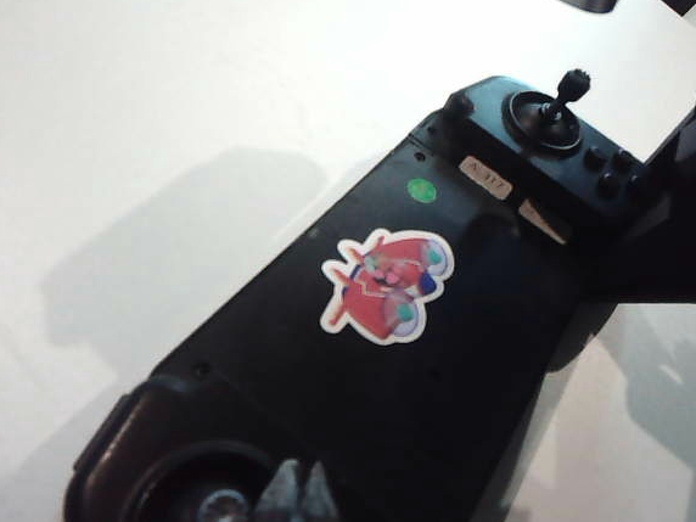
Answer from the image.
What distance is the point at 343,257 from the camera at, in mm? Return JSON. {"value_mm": 155}
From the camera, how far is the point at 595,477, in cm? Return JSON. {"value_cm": 18.5}
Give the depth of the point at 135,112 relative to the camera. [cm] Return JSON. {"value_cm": 19.1}
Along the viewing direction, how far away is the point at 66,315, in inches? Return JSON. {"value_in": 5.9}
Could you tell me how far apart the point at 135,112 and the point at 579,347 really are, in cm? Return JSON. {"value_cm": 18.1}
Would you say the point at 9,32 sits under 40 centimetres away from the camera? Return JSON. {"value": true}
